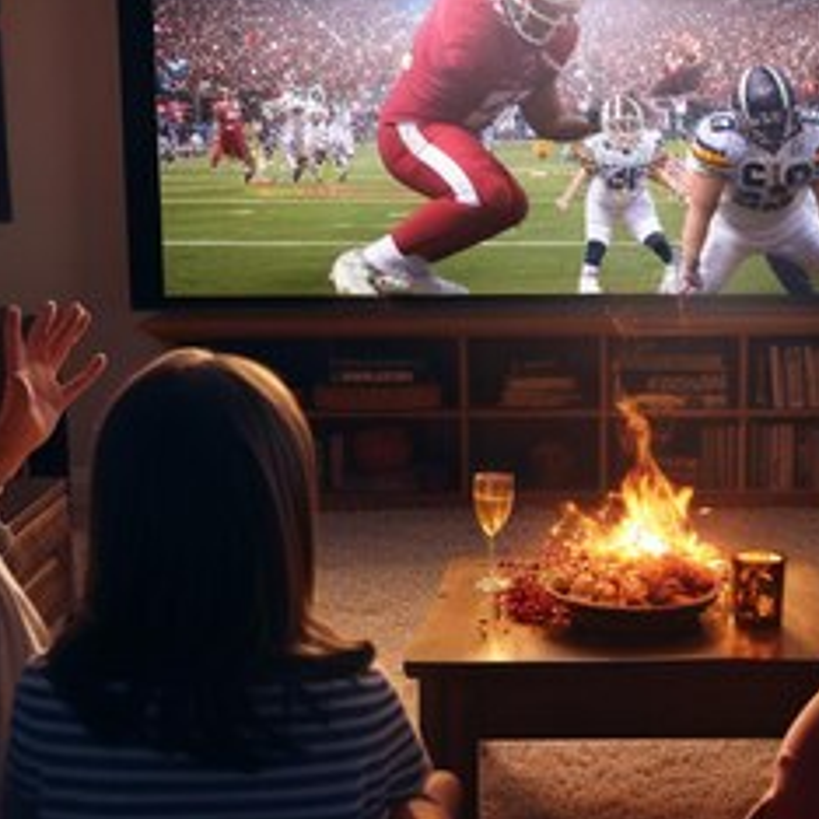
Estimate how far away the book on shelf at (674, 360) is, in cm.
555.1
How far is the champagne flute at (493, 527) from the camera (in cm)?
307.1
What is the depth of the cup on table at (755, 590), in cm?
296.5
